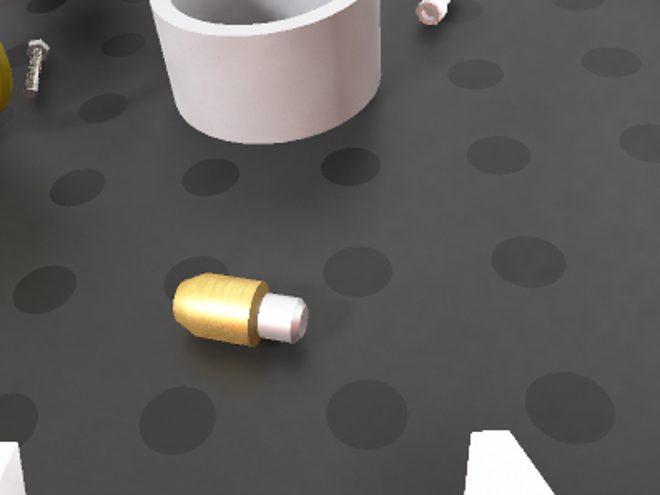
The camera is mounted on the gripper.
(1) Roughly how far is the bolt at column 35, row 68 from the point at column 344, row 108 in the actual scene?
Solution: approximately 6.0 inches
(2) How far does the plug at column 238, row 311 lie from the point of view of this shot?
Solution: approximately 8.4 inches
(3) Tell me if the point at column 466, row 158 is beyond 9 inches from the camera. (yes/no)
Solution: yes
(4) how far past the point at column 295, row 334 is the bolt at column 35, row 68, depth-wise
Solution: approximately 4.9 inches
